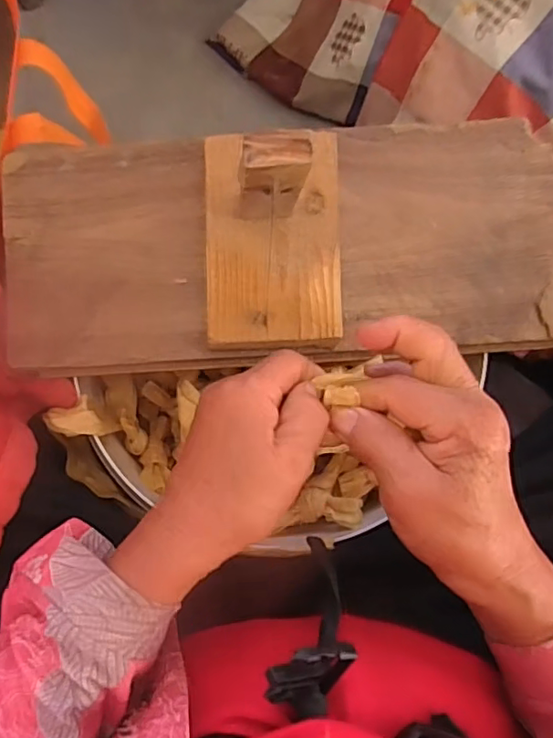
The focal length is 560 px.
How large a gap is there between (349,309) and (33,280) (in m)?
0.226

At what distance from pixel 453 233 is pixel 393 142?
77mm

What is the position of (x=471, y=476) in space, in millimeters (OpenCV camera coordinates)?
(88, 51, 267)

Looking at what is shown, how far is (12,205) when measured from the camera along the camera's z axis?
0.392m

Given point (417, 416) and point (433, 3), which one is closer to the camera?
point (417, 416)

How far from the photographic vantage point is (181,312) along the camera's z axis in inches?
15.51

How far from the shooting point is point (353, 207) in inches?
16.30

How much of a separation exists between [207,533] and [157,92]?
26.55 inches

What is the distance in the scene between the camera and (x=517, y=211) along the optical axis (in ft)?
1.392

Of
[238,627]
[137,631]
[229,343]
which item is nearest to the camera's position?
[137,631]

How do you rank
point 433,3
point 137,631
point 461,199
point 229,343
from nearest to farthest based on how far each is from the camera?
1. point 137,631
2. point 229,343
3. point 461,199
4. point 433,3

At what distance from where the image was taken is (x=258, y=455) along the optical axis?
26.9 cm

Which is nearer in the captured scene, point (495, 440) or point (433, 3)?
point (495, 440)

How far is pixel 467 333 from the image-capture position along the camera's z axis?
411 mm

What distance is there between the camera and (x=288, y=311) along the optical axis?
0.381 metres

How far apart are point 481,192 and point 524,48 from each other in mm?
270

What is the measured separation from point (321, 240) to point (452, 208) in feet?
0.324

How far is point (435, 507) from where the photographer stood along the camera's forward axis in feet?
0.881

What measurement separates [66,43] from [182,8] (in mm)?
159

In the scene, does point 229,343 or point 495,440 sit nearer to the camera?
point 495,440

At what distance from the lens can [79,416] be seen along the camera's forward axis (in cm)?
38.9

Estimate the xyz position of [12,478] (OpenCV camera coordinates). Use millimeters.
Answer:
(-163, 68, 325)

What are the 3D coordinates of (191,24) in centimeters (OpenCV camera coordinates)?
(-11.6, -44.4, 76.6)
